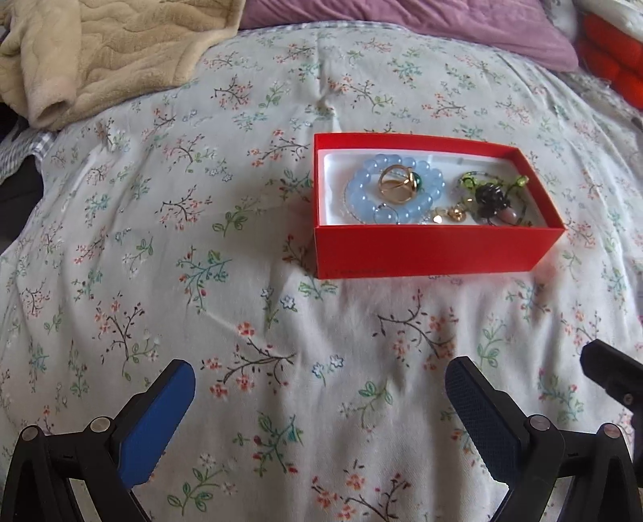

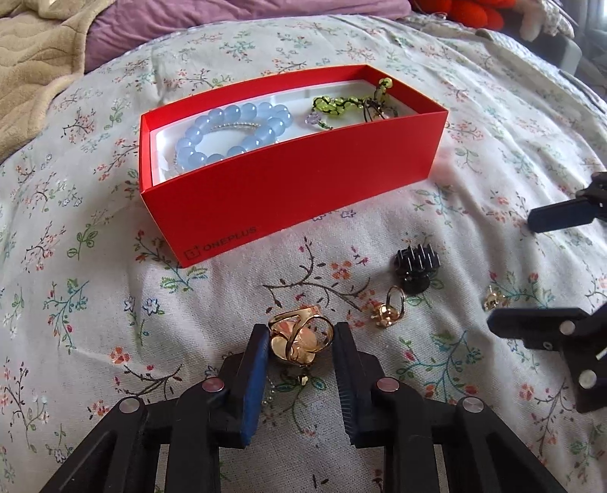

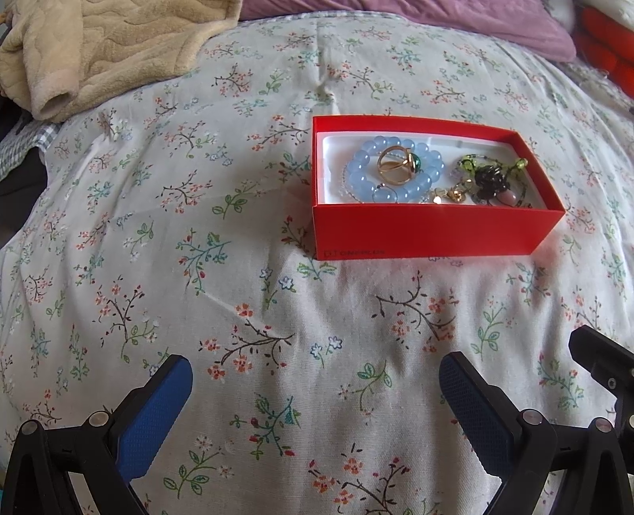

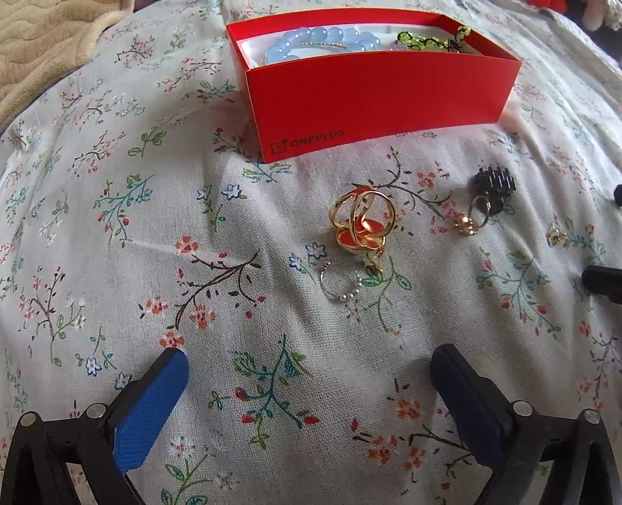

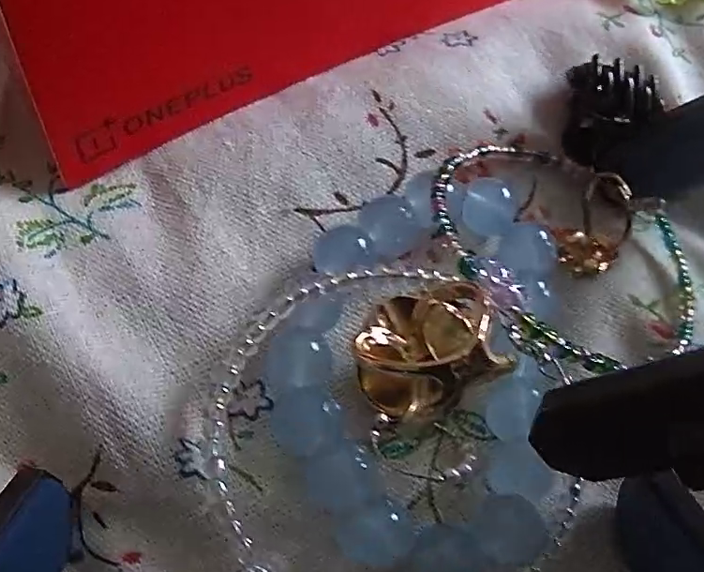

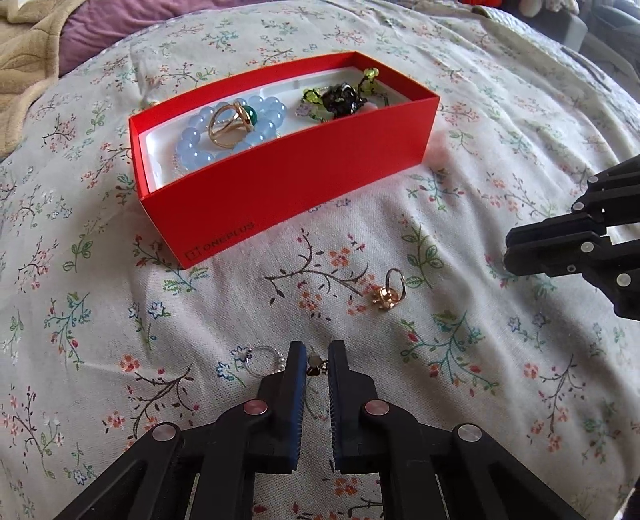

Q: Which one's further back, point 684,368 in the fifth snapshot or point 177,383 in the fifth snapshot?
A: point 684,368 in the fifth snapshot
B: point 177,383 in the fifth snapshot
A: B
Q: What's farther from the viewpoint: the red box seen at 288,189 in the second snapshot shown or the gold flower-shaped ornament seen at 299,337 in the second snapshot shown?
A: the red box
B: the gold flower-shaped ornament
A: A
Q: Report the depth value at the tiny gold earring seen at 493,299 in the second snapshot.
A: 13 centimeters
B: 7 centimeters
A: A
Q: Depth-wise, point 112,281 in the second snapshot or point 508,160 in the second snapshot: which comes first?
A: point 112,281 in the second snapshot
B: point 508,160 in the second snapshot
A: A
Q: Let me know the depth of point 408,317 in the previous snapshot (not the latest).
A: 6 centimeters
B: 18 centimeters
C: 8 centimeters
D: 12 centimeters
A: D
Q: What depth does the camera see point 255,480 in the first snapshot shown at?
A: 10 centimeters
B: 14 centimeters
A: B
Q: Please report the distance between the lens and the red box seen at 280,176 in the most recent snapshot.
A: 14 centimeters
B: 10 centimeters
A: A
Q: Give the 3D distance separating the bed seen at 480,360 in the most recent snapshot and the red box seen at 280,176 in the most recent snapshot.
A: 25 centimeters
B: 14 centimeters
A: B
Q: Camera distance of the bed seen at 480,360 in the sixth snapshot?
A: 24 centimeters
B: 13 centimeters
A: B
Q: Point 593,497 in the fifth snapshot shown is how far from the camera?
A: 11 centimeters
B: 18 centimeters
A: A
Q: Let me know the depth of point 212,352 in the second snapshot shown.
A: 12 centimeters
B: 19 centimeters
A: A
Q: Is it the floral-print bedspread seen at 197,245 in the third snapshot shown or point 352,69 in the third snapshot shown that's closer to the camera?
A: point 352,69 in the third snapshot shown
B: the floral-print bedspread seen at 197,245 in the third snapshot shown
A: B
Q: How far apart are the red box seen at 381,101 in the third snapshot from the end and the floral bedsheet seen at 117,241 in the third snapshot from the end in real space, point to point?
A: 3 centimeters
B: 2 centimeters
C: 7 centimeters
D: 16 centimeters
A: D
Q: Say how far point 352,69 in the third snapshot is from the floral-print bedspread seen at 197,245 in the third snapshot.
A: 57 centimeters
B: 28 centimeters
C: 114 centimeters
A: B
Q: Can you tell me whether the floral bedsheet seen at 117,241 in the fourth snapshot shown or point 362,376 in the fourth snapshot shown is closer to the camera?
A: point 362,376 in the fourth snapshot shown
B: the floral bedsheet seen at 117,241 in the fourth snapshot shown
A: A
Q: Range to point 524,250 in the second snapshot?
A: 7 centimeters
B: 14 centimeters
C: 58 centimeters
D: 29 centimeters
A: B
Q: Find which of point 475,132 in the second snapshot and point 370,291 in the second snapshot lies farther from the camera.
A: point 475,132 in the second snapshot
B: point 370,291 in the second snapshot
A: A
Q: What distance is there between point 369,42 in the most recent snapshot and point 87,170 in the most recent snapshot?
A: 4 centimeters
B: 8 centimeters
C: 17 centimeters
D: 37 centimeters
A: D
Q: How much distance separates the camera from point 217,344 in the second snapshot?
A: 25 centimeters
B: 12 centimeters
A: B
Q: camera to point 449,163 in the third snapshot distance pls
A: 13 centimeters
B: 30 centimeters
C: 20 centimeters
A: C
